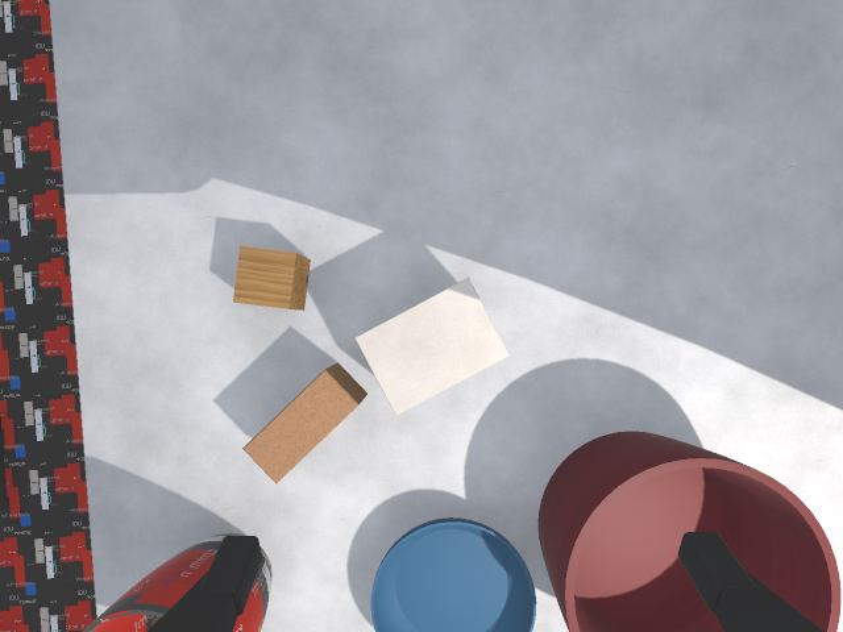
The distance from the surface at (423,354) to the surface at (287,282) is 9.0 centimetres.
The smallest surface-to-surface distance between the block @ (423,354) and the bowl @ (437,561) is 7.2 centimetres.
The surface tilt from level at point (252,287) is 0 deg.
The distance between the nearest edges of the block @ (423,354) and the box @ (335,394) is 1.8 centimetres.
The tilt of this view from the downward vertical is 1 deg.
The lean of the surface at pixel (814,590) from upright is 1 deg.
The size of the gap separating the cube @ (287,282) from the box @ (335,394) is 4.0 centimetres.
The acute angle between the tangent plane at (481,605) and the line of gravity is 90 deg.
